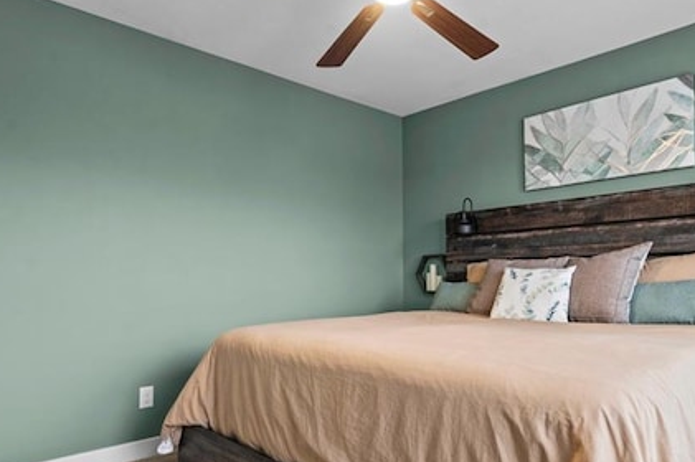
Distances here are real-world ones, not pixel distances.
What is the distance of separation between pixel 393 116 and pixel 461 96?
0.73 metres

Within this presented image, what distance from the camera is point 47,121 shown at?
2824 millimetres

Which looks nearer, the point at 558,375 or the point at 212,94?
the point at 558,375

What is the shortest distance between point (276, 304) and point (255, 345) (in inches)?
61.7

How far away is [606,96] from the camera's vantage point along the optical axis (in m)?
3.29

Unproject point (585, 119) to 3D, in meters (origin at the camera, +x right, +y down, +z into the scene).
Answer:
(1.63, -0.75, 3.38)

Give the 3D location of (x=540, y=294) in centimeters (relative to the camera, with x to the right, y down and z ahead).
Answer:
(110, 36, 275)

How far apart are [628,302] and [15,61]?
344cm

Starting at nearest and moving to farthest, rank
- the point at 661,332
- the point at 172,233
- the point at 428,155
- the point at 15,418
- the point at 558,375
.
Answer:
the point at 558,375, the point at 661,332, the point at 15,418, the point at 172,233, the point at 428,155

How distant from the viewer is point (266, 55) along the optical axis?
11.5ft

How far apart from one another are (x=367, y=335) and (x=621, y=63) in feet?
8.51

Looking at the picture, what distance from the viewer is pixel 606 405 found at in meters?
1.07

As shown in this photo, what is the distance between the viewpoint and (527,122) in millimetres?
3725

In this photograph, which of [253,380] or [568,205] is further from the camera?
[568,205]

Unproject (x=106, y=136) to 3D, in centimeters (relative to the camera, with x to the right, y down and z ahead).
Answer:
(-139, -54, 302)

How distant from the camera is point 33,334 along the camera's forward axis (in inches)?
106

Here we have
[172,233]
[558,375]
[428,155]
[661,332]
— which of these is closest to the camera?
[558,375]

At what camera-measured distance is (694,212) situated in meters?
2.83

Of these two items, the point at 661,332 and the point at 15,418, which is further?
the point at 15,418

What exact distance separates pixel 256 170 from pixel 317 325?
1593 millimetres

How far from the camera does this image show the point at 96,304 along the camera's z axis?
2.89 m

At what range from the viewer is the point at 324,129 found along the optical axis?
4.14m

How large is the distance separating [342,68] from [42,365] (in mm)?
2659
